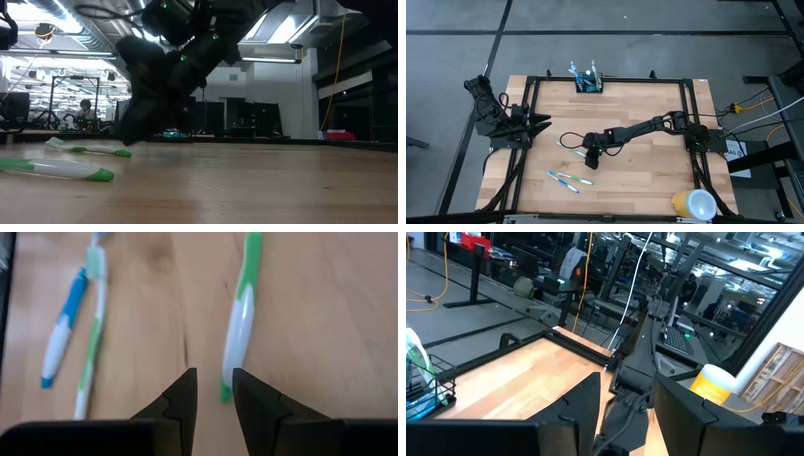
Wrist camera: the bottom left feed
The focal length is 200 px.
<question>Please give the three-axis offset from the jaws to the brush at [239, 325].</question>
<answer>Right: 15 millimeters, then up: 22 millimeters, then forward: 22 millimeters.</answer>
